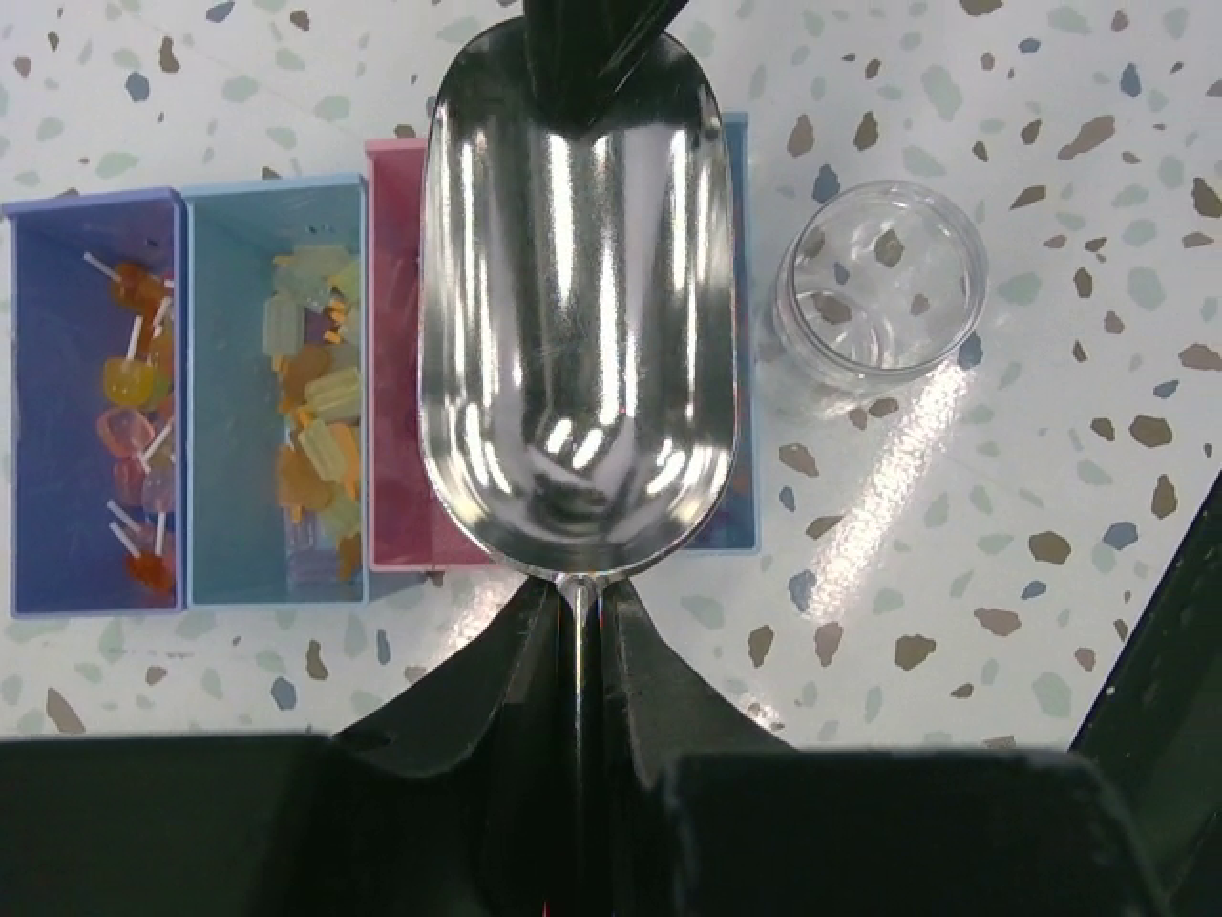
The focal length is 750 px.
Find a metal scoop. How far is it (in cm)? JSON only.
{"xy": [579, 396], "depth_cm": 12.8}
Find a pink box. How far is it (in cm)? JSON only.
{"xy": [413, 535], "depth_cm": 32.9}
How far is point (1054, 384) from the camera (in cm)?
34.1
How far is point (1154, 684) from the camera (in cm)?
32.8
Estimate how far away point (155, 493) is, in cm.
34.4
